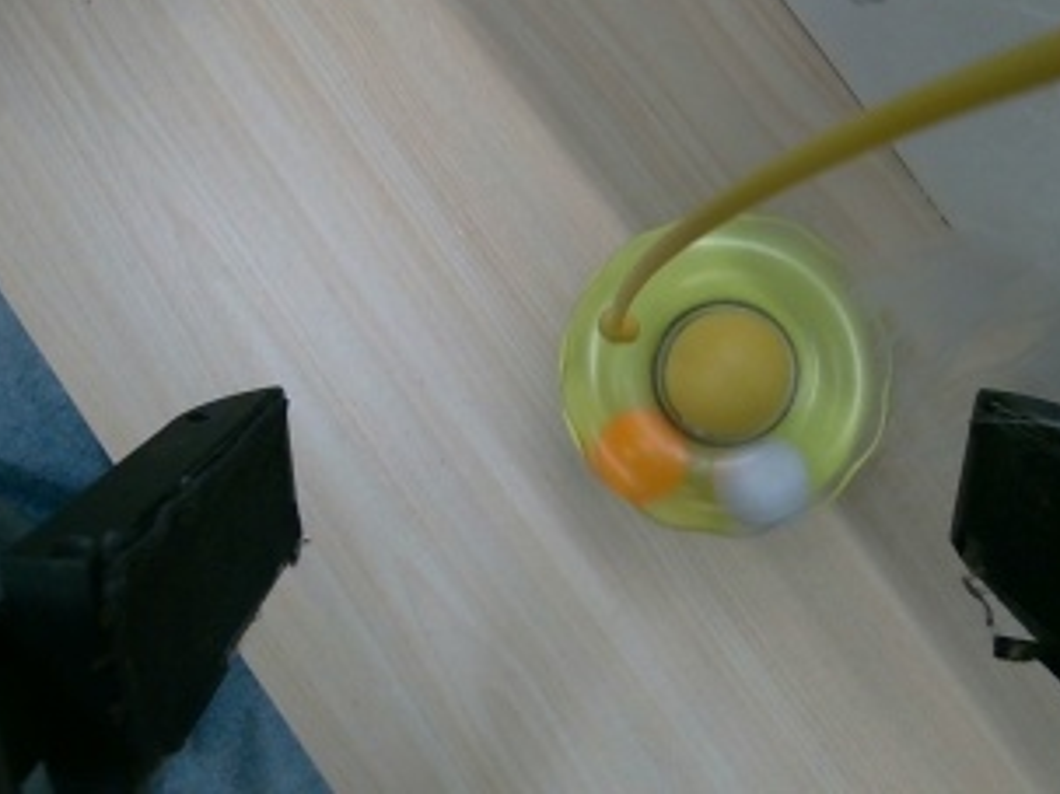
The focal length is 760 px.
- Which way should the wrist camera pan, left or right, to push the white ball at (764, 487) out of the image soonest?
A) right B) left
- B
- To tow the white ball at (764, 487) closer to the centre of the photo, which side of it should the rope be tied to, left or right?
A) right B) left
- B
